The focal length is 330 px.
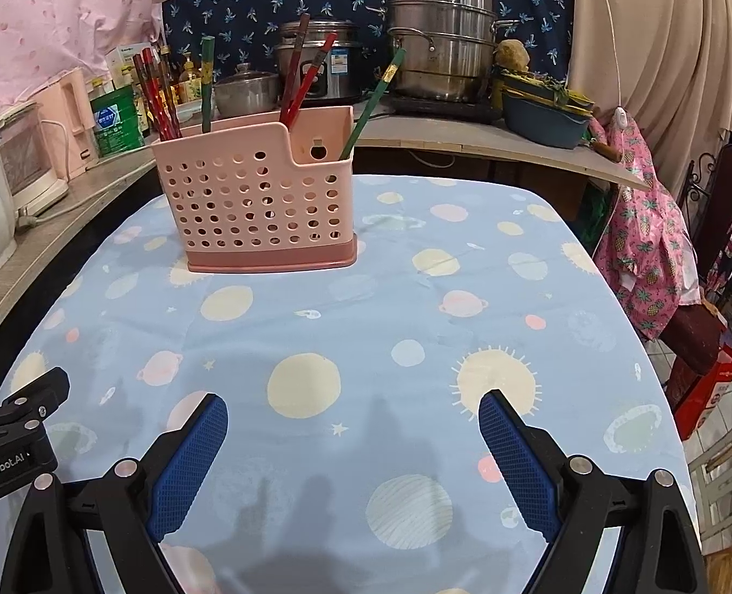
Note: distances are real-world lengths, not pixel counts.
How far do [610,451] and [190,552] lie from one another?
0.285 m

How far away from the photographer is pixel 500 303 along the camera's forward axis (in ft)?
0.936

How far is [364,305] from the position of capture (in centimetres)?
28.5

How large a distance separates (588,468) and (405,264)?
27.6 cm

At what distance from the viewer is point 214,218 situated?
11.50 inches

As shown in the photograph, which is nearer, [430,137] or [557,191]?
[430,137]

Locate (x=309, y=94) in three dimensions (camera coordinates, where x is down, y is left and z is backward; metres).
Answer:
(-0.536, 0.144, -0.763)

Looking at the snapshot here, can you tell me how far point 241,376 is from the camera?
232 mm

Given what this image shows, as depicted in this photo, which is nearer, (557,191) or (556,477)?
(556,477)

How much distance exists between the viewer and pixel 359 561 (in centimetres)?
14.0

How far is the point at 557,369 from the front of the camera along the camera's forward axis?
9.06 inches

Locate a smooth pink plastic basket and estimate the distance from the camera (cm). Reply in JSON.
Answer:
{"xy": [255, 198], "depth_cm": 27.5}

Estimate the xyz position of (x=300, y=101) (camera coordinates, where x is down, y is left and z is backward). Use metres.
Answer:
(-0.176, 0.057, -0.261)

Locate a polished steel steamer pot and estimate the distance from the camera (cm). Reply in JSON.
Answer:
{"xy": [442, 60], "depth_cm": 61.5}

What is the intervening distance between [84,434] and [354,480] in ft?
0.716

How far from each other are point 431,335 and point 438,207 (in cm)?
22.3

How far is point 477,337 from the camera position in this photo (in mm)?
257

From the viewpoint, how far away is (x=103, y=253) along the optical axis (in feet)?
1.192

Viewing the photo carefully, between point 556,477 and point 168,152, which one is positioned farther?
point 168,152
